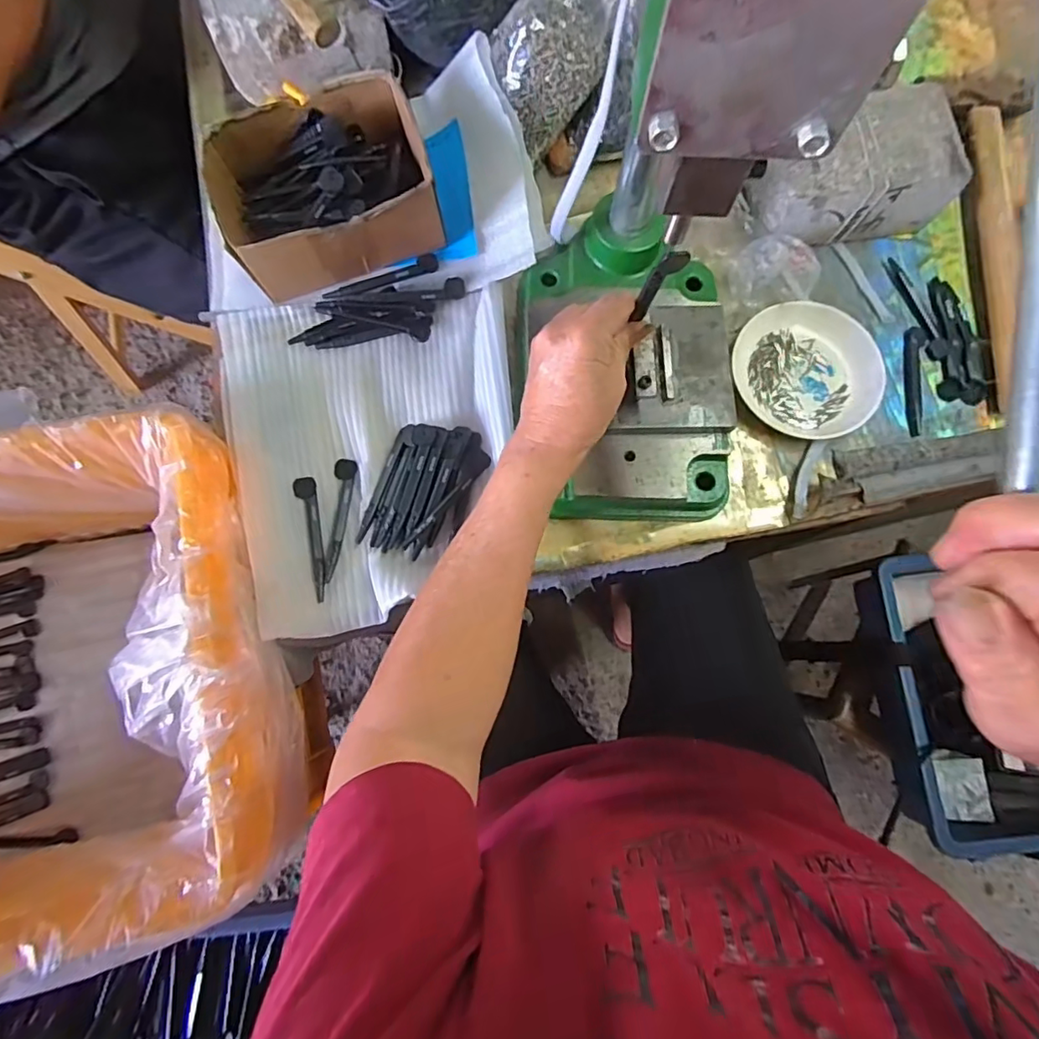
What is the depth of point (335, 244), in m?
0.424
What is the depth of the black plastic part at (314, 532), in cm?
43.2
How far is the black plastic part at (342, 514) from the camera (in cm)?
43.8
